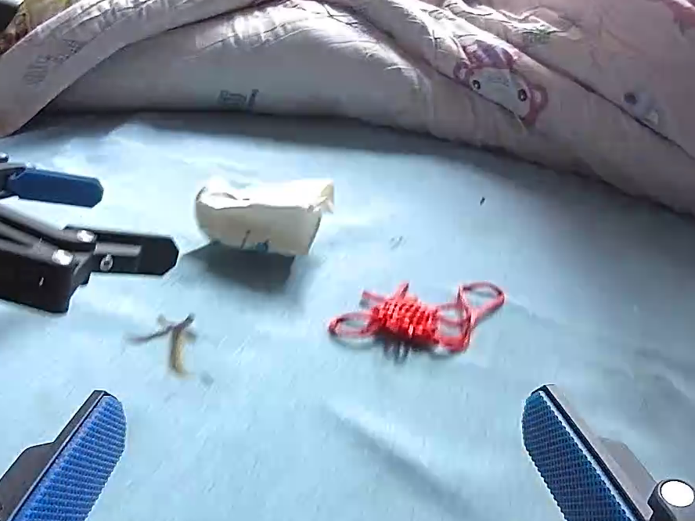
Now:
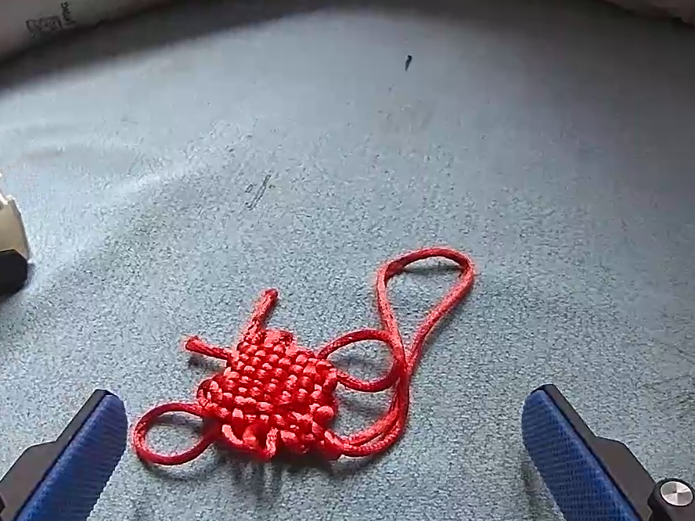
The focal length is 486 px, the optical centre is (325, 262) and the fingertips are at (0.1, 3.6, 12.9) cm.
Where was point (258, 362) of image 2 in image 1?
[402, 303]
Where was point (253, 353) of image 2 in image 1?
[399, 300]
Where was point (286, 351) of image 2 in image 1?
[416, 303]
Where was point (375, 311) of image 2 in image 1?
[456, 301]
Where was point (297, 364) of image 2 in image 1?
[421, 308]
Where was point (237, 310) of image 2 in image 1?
[386, 287]
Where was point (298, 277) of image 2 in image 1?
[418, 281]
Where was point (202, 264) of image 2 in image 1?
[366, 266]
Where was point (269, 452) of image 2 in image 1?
[408, 336]
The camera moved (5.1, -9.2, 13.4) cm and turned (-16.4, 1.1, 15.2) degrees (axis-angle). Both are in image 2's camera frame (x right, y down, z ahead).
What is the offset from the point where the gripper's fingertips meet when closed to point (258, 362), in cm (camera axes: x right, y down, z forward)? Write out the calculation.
Match in image 1: (402, 303)
Lens distortion: small
Without the rotation = (402, 303) rotated by (16.4, -1.1, -15.2) degrees = (384, 143)
Shift in y = 143 − 362 = -219 px
Pixels from centre = 143 − 262 = -119 px
Depth = (focal length × move down − pixels from centre × move ahead) / shift = (486 × (-9.2) − (-119) × 13.4) / (-219) = (-4471.2 − (-1594.6)) / (-219) = -2876.6 / (-219) = 13.1 cm
Right of the camera = (x − centre x) × depth / focal length = (258 − 325) × 13.1 / 486 = -1.8 cm
Down from the camera = (y − centre y) × depth / focal length = (362 − 262) × 13.1 / 486 = 2.7 cm
Offset = (right, down, depth) − fingertips = (-1.8, 2.7, 13.1) − (0.1, 3.6, 12.9) = (-1.9, -0.9, 0.2) cm
Would closing now pinch that exact spot? yes
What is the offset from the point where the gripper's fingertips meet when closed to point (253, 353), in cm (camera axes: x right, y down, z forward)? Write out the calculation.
Match in image 1: (399, 300)
Lens distortion: small
Without the rotation = (399, 300) rotated by (16.4, -1.1, -15.2) degrees = (380, 141)
Shift in y = 141 − 353 = -212 px
Pixels from centre = 141 − 262 = -121 px
Depth = (focal length × move down − pixels from centre × move ahead) / shift = (486 × (-9.2) − (-121) × 13.4) / (-212) = (-4471.2 − (-1621.4)) / (-212) = -2849.8 / (-212) = 13.4 cm
Right of the camera = (x − centre x) × depth / focal length = (253 − 325) × 13.4 / 486 = -2.0 cm
Down from the camera = (y − centre y) × depth / focal length = (353 − 262) × 13.4 / 486 = 2.5 cm
Offset = (right, down, depth) − fingertips = (-2.0, 2.5, 13.4) − (0.1, 3.6, 12.9) = (-2.1, -1.1, 0.5) cm
Would closing now pinch that exact spot? maybe
